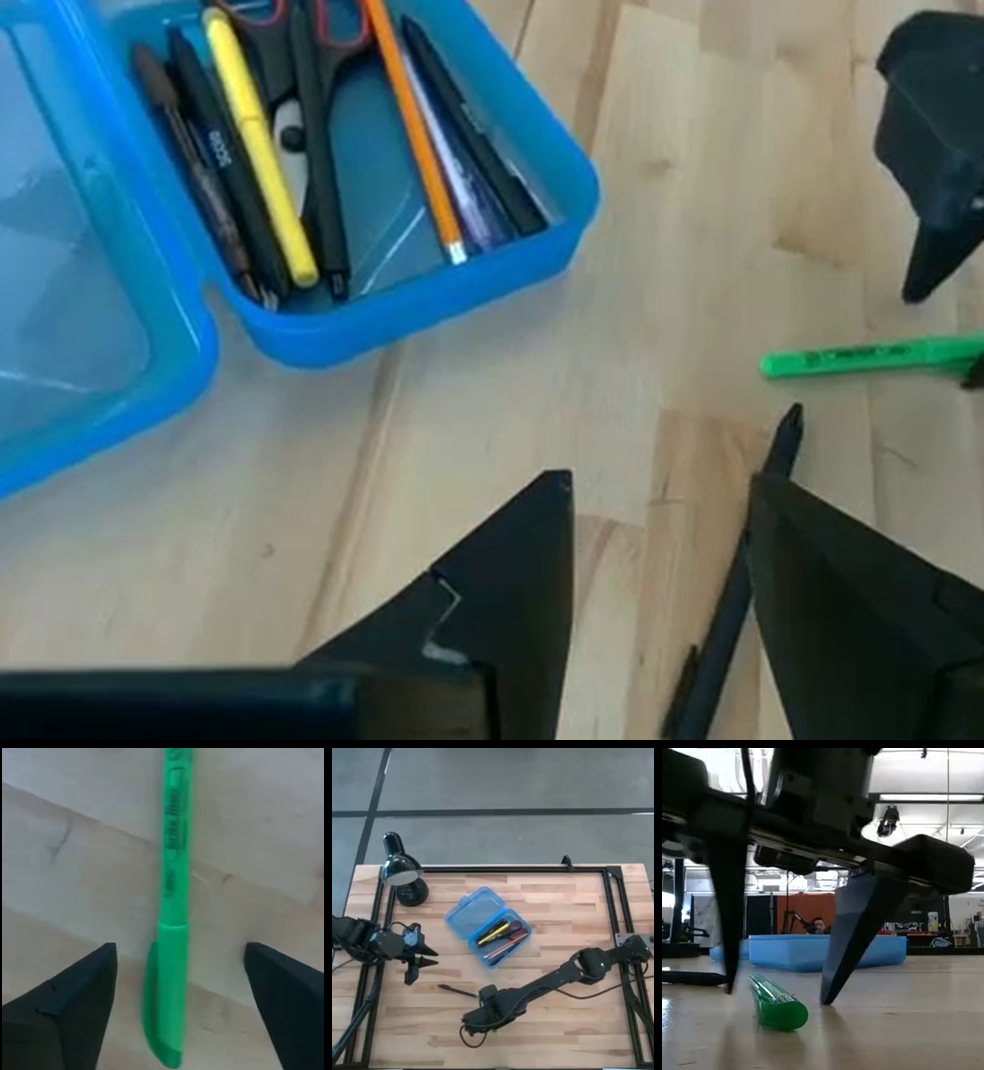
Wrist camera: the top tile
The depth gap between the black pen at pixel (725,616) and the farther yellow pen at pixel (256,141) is 6.2 centimeters.
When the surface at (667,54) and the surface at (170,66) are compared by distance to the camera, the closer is the surface at (170,66).
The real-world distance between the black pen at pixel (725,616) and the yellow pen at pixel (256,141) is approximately 24.7 centimeters.
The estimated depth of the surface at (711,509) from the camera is 27.5 centimeters.
